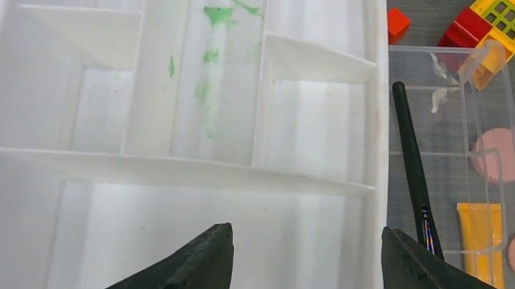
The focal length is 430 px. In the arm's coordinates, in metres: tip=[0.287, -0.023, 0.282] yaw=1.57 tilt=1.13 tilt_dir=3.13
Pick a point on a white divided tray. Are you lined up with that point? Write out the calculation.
White divided tray: pixel (175, 100)
Going straight down, the gripper lands at: (303, 252)
Offset right in the picture ~ -0.067 m
Offset up in the picture ~ 0.077 m
Picture right, in the arm's axes = (cos(yaw), sin(yaw)) = (cos(1.57), sin(1.57)) = (0.001, 1.000)
Picture up, in the arm's axes = (-sin(yaw), cos(yaw)) = (-1.000, 0.001)
Move = offset right * picture right + offset up * picture up = -0.067 * (0.001, 1.000) + 0.077 * (-1.000, 0.001) = (-0.077, -0.067) m
New position = tip + move = (0.287, -0.023) + (-0.077, -0.067) = (0.210, -0.090) m
Length of the move = sqrt((-0.077)**2 + (-0.067)**2) = 0.102 m
Lined up (within 0.02 m)? 0.102 >= 0.02, so no
